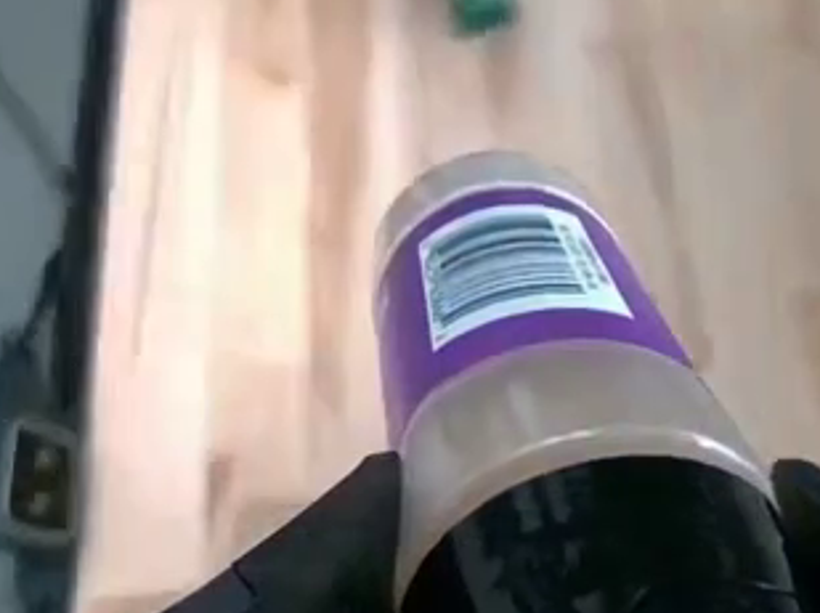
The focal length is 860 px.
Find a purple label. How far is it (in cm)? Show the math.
Position in the image: (510, 277)
Edge pixels: (380, 333), (628, 265)
Apparent span = sqrt((628 - 380)^2 + (333 - 265)^2) = 257 px
True span: about 3.7 cm
Distance from the camera = focal length * true span / apparent span = 860 * 3.7 / 257 = 12.4 cm
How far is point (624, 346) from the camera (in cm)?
10.1
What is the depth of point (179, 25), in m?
0.445
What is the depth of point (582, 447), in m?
0.084
